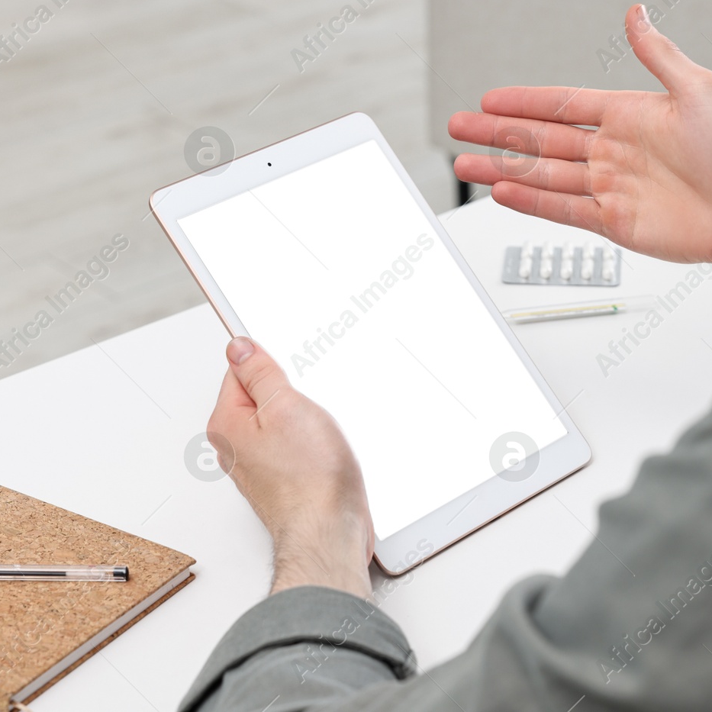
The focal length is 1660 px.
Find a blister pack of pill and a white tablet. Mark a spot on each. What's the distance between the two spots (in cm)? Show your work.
Blister pack of pill: at (563, 264), depth ≈ 106.1 cm
White tablet: at (378, 329), depth ≈ 91.4 cm
Difference in the image plane ≈ 12.6 cm
Depth difference = 106.1 - 91.4 = 14.7 cm
Straight-line distance = √(difference in the image plane² + depth difference²) = √(12.6² + 14.7²) = 19.4 cm
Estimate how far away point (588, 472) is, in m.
0.900
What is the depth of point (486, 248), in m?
1.094
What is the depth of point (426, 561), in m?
0.854
